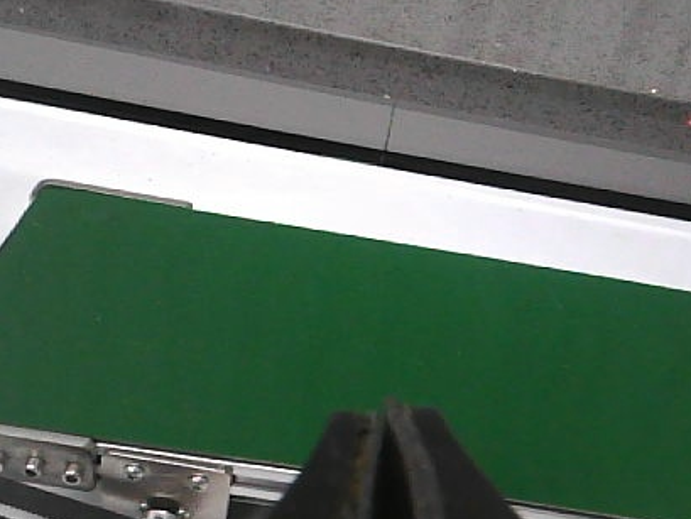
is the spot at pixel <382, 415> more distant from the lens than the spot at pixel <413, 350>
Yes or no?
no

So how far away from us is the spot at pixel <337, 480> in this picture (meters)?
about 0.094 m

Of the spot at pixel <428, 366> and the spot at pixel <598, 252>, which is a longer way from the camera?
the spot at pixel <598, 252>

Could you tell me how far apart the spot at pixel <48, 465> and the spot at pixel <382, 320> really are (meters)?
about 0.156 m

Check if the spot at pixel <48, 465> is closer to camera than the spot at pixel <382, 320>. Yes or no?
yes

